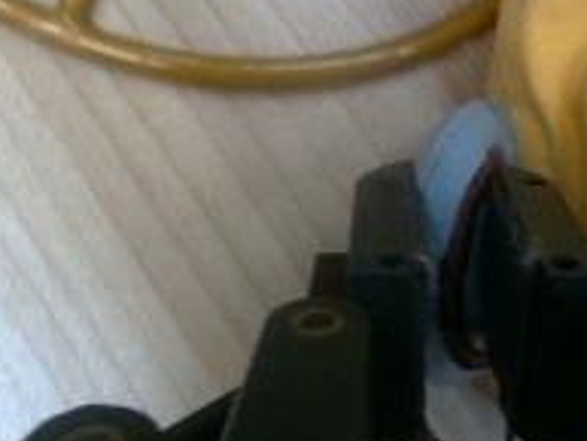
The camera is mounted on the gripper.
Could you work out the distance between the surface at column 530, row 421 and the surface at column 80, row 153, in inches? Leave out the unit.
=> 3.1
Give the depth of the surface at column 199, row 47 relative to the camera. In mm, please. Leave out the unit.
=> 115
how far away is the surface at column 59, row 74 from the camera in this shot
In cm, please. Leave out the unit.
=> 11.1
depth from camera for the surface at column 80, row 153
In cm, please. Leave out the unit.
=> 11.1
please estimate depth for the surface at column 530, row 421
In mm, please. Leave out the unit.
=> 76
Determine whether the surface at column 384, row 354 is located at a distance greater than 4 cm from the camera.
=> yes
